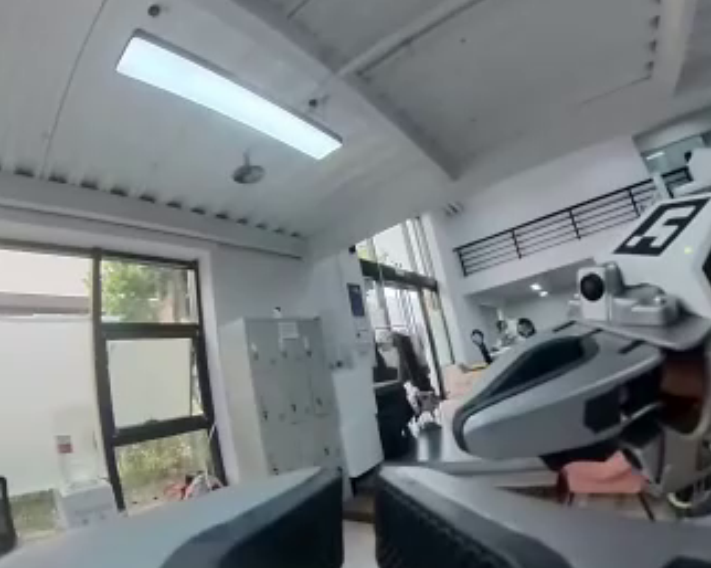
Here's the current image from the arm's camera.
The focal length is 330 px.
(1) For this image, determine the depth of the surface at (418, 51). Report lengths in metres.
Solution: 1.644 m
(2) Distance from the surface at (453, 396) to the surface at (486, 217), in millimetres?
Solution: 4064 mm
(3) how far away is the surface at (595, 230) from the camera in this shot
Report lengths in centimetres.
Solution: 599.7 cm
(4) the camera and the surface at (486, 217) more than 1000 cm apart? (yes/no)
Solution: no
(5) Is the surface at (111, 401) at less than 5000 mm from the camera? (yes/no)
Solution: yes
